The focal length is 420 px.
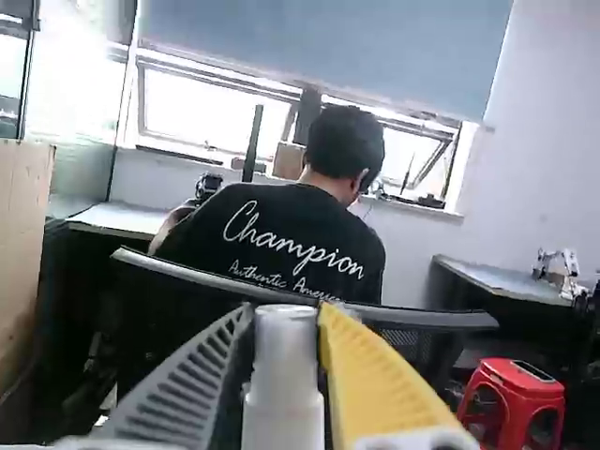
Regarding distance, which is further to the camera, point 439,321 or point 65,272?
point 65,272

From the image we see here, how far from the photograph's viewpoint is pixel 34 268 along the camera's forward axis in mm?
953

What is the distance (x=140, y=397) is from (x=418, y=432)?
5.4cm

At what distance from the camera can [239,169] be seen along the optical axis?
5.315ft

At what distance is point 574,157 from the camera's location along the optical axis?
1869 millimetres

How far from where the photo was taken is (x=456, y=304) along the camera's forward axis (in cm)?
175.0

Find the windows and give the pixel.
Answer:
[217, 112]

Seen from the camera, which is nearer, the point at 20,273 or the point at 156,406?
the point at 156,406

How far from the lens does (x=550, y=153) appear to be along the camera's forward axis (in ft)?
6.07

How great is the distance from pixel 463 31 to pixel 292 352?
1.92m

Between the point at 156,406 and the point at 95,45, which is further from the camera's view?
the point at 95,45

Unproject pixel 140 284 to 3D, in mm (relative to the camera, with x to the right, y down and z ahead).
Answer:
(-169, 62, 446)

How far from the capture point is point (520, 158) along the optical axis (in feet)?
6.03

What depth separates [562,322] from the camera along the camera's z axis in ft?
5.42

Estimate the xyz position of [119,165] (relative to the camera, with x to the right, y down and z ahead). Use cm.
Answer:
(-65.8, -21.7, 154.0)

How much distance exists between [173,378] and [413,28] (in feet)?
6.10

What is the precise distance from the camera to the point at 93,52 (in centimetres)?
121.9

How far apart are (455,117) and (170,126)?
3.801 feet
